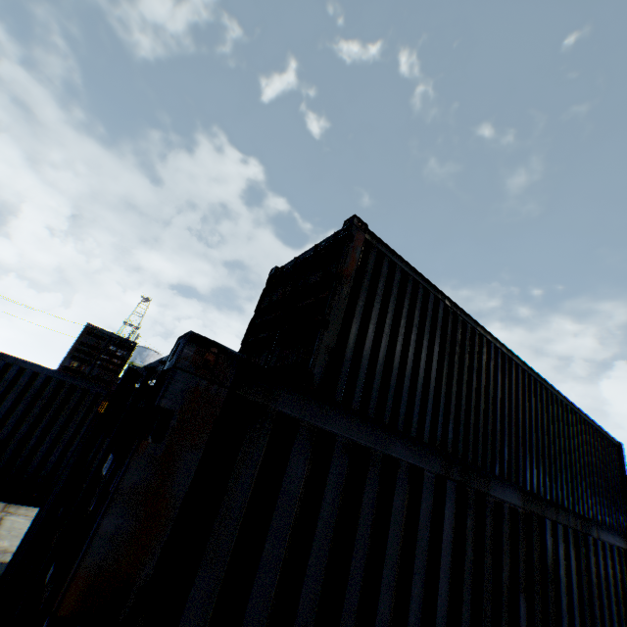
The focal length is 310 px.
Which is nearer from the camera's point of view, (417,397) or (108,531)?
(108,531)

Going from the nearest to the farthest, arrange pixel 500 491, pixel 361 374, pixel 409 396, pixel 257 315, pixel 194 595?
pixel 194 595 < pixel 500 491 < pixel 361 374 < pixel 409 396 < pixel 257 315

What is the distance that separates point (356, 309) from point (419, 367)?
151 cm

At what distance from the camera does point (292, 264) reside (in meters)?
6.01

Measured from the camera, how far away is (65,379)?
836 centimetres

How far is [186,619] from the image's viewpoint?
1306 millimetres

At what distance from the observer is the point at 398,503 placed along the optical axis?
2125mm

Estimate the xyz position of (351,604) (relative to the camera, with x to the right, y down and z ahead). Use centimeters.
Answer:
(21, 164, 176)

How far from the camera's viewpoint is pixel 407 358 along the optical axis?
4.74 meters

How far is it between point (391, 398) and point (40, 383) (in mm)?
8936

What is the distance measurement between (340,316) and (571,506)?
25.1ft

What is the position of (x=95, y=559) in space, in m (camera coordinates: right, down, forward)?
(-0.79, 0.89, 1.14)

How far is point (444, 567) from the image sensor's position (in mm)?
2254

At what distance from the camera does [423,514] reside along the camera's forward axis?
224cm

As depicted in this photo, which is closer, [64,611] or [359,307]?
[64,611]

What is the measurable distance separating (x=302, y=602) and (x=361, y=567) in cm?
43

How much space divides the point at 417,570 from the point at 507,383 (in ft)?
18.2

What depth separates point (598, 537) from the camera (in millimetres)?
3951

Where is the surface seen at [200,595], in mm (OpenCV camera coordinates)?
(-488, 1214, 1352)

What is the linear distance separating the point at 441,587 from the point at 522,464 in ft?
17.2

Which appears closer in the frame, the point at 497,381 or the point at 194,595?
the point at 194,595

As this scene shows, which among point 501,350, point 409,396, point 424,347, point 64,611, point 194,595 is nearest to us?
point 64,611

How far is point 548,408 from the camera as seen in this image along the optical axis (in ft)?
24.3
